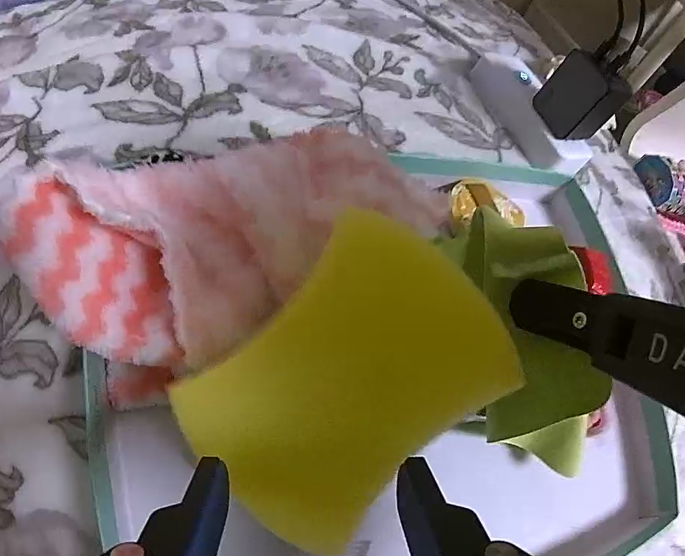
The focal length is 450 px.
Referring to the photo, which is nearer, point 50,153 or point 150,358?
point 150,358

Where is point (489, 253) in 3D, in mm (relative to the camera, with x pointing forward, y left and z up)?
(162, -54, 10)

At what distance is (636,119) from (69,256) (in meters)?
0.495

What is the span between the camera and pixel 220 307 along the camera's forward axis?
156 mm

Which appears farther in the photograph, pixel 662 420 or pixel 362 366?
pixel 662 420

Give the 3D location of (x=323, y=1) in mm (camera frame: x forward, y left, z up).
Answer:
(363, 12, 258)

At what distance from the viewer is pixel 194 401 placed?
13.2 cm

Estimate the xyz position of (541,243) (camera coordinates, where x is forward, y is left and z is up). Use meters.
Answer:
(0.163, -0.077, 0.015)

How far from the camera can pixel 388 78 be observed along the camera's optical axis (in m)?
0.324

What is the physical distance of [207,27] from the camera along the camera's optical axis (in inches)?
12.00

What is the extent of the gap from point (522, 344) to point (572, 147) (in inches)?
9.17

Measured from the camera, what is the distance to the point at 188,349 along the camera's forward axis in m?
0.147

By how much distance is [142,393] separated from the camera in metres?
0.167

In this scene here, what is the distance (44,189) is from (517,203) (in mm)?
275

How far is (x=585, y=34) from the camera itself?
22.97 inches

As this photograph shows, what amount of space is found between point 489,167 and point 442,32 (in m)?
0.211

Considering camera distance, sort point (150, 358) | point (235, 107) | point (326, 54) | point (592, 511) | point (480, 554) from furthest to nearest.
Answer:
point (326, 54)
point (235, 107)
point (592, 511)
point (150, 358)
point (480, 554)

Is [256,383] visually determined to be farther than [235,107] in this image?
No

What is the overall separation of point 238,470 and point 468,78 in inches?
13.97

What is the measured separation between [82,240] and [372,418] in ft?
0.363

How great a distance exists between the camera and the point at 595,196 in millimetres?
338

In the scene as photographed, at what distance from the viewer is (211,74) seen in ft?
0.918

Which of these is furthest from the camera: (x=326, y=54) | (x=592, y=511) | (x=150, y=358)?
(x=326, y=54)
